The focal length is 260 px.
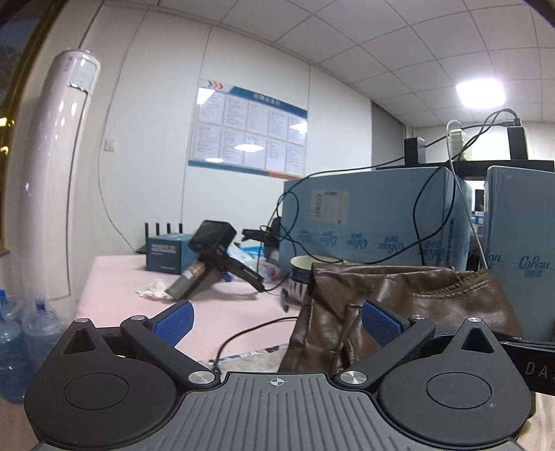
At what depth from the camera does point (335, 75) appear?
2.716 meters

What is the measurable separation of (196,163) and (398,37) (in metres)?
2.249

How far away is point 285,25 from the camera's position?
1.848 meters

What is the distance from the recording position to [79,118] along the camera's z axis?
42.41 inches

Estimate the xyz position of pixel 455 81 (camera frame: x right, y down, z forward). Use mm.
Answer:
(2063, -1857, 2101)

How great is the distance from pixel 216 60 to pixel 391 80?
2096 mm

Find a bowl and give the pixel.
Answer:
[305,273]

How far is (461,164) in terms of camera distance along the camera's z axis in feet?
1.206

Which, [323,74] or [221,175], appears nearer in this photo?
[221,175]

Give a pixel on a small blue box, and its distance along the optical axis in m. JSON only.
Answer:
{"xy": [166, 253], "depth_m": 0.673}

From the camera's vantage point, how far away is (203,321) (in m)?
0.374

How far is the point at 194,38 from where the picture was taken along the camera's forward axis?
1.765 metres

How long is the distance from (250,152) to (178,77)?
3.259 ft

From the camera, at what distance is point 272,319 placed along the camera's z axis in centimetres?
40.0

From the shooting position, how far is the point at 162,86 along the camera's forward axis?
1737 millimetres

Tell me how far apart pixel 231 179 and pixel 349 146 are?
1653 millimetres

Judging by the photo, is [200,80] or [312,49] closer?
[200,80]

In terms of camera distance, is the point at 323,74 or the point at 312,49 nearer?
the point at 312,49

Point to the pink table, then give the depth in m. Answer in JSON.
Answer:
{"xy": [114, 284], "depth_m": 0.483}

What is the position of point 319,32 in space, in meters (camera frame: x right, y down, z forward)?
(0.375, -2.009, 1.898)

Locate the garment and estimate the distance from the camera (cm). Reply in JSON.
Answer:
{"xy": [398, 298], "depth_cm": 25.4}
